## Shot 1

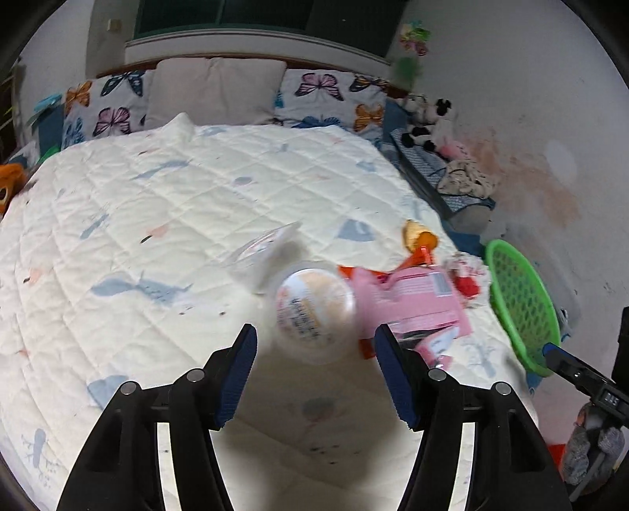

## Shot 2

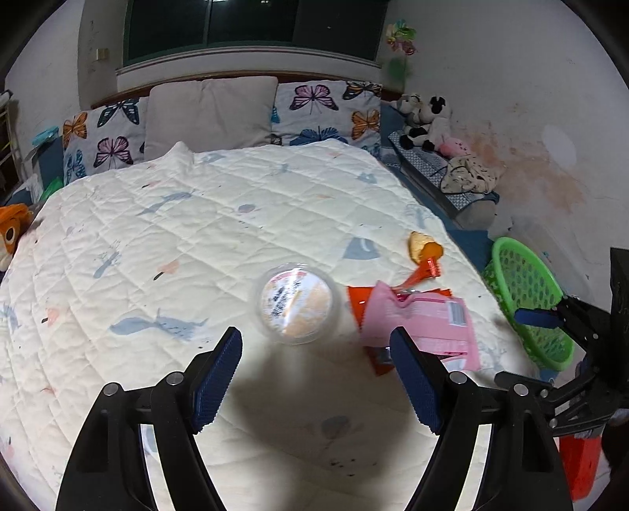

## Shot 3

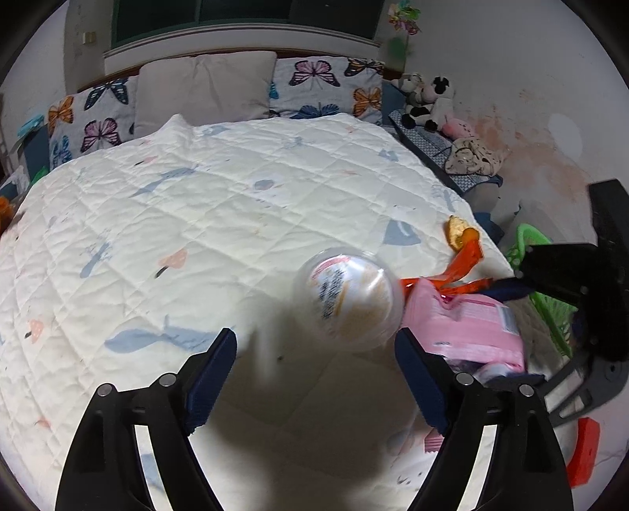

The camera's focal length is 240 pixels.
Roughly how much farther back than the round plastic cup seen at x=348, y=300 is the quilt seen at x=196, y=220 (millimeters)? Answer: About 53mm.
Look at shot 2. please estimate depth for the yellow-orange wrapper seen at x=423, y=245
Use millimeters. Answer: About 263mm.
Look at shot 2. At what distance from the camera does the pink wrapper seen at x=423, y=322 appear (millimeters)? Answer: About 168mm.
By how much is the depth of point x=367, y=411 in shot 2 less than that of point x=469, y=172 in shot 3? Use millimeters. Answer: 628mm.
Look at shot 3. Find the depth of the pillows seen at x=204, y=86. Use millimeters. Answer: About 660mm.
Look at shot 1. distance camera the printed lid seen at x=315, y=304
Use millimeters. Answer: About 148mm.
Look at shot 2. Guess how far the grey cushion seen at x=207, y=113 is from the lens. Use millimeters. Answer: About 772mm.
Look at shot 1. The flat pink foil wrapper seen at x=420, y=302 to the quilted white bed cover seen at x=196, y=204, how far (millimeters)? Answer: About 240mm.
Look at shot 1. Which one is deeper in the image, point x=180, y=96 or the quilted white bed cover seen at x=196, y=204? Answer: Point x=180, y=96.
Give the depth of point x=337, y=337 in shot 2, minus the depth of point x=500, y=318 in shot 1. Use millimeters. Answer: -44mm.
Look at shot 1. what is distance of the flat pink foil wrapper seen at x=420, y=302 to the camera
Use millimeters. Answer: About 169mm.
